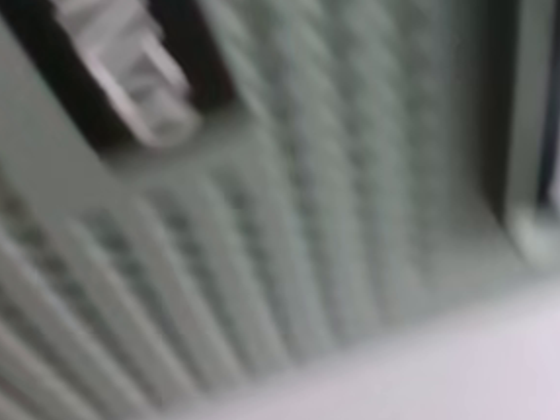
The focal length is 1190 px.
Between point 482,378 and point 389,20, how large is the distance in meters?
0.385

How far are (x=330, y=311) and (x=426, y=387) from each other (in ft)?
0.928

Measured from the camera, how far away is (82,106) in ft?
0.543

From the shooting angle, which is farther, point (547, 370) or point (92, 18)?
point (547, 370)

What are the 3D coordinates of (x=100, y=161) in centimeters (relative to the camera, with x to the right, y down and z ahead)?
(-2.6, -0.7, 17.9)

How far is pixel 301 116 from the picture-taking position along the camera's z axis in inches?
7.35

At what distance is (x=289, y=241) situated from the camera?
0.731 ft

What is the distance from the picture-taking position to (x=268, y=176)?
0.655ft

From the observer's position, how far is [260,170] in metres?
0.197

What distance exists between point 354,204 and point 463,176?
0.075ft

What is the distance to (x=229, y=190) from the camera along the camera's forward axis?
199mm

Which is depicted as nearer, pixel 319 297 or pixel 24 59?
pixel 24 59

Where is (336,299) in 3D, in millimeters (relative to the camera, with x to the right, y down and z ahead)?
(12, 19, 254)

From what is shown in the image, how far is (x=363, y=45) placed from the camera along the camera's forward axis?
0.176 meters

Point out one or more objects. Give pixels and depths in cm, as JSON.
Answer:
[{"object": "box wall", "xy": [336, 61], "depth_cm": 17.7}]

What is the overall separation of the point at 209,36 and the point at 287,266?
79mm

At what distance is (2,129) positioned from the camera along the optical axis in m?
0.164

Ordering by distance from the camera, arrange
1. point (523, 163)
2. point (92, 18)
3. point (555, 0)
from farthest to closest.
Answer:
point (523, 163) → point (555, 0) → point (92, 18)
